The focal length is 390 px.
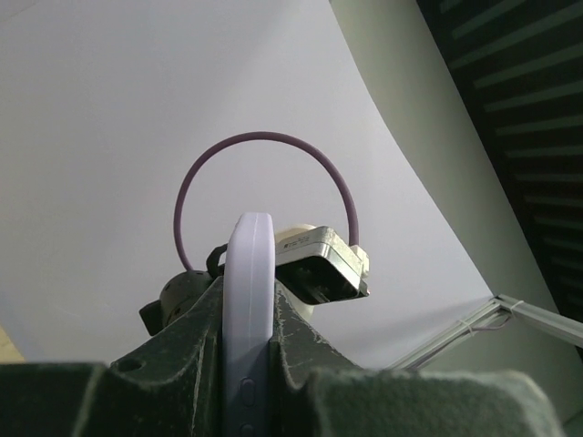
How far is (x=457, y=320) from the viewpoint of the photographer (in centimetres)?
91.1

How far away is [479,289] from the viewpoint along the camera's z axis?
0.919 meters

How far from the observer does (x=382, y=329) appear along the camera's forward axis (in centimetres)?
89.4

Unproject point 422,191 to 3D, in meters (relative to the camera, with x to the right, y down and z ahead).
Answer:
(0.299, -0.061, 0.916)

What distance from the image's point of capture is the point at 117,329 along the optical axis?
0.796m

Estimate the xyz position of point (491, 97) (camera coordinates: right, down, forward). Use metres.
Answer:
(1.106, -0.669, 2.224)

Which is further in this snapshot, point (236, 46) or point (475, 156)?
point (475, 156)

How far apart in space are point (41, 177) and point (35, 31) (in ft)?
0.945

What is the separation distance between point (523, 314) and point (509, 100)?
169.2 centimetres

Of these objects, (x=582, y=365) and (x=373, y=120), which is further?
(x=582, y=365)

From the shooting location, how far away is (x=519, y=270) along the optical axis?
8.059 ft

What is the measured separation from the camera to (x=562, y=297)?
2.555 m

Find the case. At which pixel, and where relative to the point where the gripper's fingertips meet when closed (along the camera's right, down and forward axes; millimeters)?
(249, 273), offset (6, -12, -51)

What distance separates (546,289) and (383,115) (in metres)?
1.508

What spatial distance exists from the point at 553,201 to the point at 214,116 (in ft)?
7.090

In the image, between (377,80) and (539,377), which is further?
(539,377)

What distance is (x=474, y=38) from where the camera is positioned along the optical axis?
2119 millimetres

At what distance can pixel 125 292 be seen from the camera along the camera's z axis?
2.608 ft
